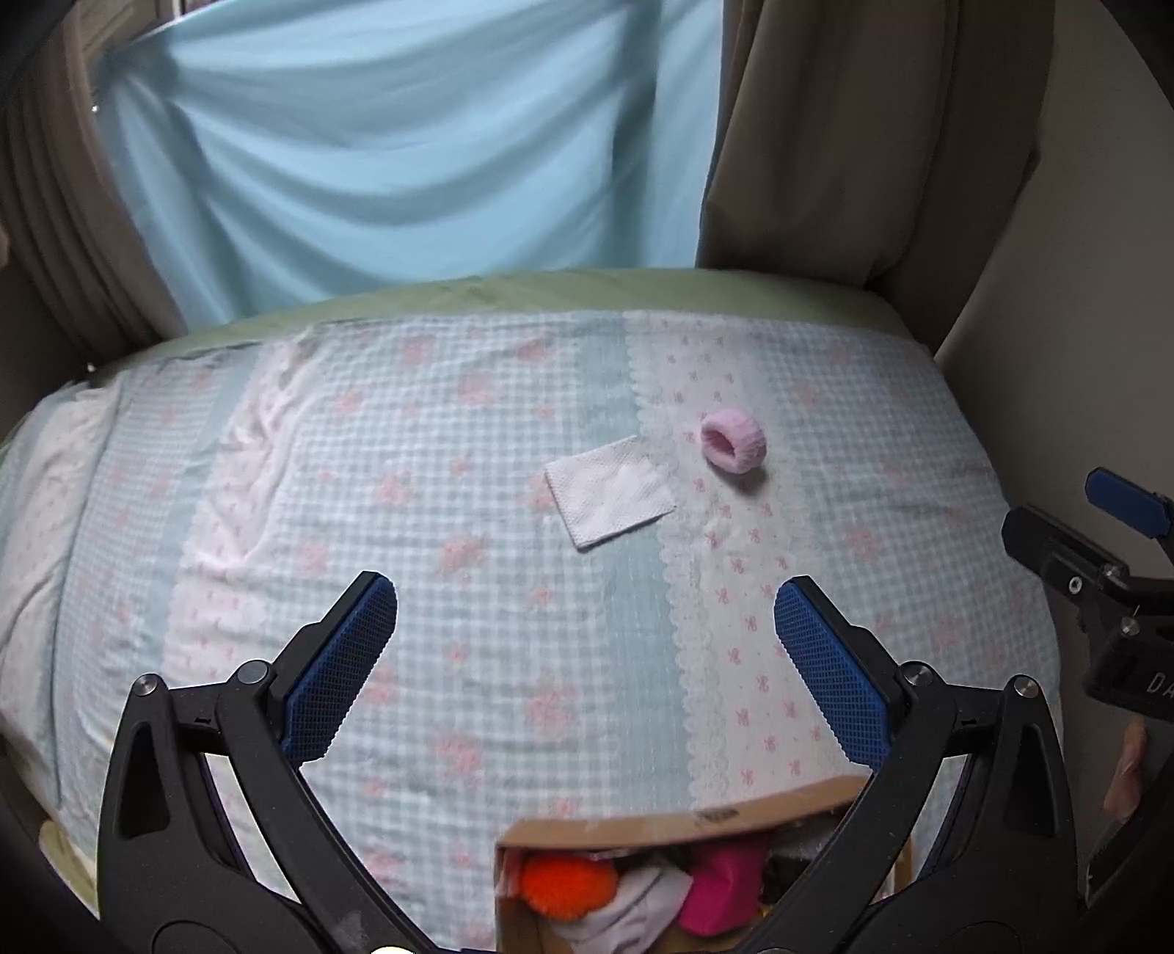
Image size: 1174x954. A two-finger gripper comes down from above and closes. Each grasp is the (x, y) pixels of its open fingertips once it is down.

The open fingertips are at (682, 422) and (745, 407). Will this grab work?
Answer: No

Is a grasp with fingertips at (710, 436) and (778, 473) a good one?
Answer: No

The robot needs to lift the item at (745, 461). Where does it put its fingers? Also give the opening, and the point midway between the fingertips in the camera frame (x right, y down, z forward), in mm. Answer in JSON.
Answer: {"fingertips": [[696, 424], [768, 463]], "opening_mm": 90, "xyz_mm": [157, -6, 471]}

